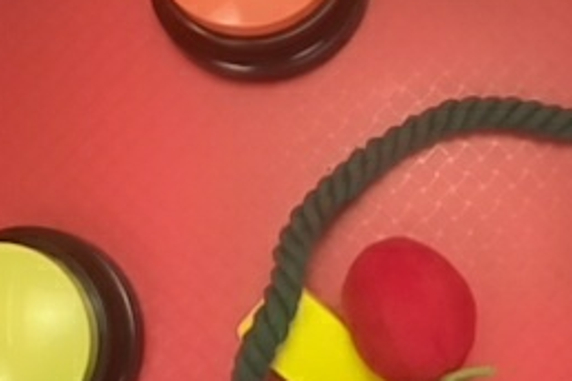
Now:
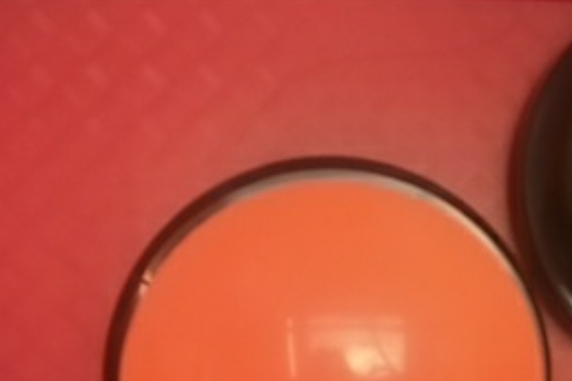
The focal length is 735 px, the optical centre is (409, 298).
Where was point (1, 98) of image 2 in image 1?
out of view
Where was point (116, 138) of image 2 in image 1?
out of view
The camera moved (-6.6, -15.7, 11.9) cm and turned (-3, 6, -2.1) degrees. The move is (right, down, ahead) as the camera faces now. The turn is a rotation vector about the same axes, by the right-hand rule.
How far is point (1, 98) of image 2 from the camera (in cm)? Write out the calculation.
Match in image 1: out of view, so can't triangulate
Depth by eye ≈ 14.5 cm
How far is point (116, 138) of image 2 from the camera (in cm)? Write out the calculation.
Match in image 1: out of view, so can't triangulate
Depth by eye ≈ 14.8 cm
